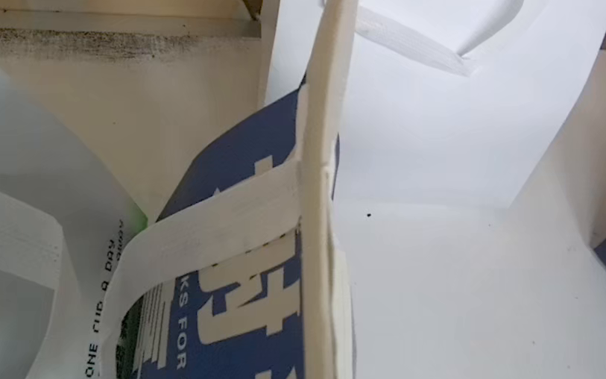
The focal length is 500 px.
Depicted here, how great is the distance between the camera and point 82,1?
1.398 feet

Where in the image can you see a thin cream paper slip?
[337,91]

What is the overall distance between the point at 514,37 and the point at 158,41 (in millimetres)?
285

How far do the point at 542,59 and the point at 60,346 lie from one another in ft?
1.06

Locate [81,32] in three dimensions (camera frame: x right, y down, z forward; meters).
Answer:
(-0.180, -0.121, 0.413)

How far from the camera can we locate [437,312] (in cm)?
38.7

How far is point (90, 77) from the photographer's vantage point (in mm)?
398

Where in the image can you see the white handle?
[153, 255]

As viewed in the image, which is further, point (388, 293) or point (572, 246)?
point (572, 246)

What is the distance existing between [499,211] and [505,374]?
130mm

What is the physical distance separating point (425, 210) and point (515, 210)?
0.299 ft

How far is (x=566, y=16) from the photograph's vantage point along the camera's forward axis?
1.037ft

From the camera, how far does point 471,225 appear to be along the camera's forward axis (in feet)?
1.40

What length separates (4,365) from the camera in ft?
0.65

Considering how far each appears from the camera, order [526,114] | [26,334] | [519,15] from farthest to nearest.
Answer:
[526,114] → [519,15] → [26,334]

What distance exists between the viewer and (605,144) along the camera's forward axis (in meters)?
0.51

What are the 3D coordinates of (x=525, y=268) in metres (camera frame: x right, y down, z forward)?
(0.192, 0.062, 0.422)

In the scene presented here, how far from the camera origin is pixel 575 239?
0.45 m

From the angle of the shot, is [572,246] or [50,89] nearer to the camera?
[50,89]
